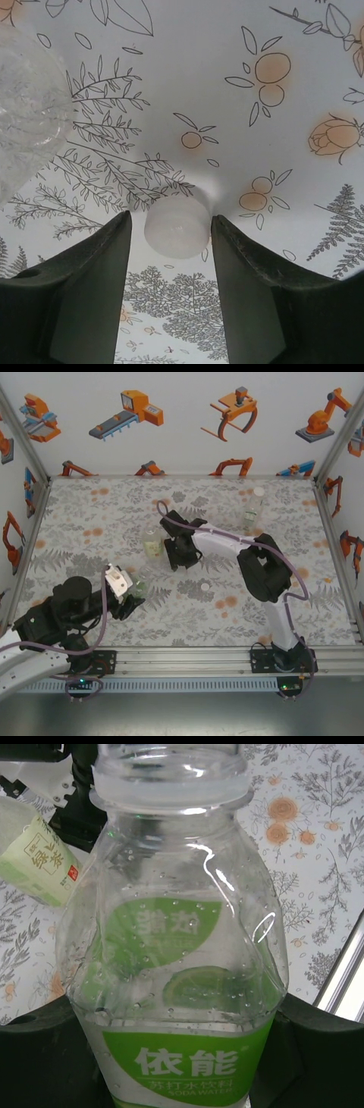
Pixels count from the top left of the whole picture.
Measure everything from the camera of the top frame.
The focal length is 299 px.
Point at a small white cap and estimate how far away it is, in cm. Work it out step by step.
Pixel: (178, 224)
Opposite edges: (172, 258), (183, 194)
Size in pixels = √((183 − 172)² + (258 − 194)²) = 65 px
Actual size ≈ 3.2 cm
Depth = focal length × actual size / size in pixels = 299 × 3.2 / 65 = 14.7 cm
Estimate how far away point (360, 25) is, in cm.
9.9
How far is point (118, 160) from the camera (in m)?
0.139
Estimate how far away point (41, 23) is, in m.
0.111
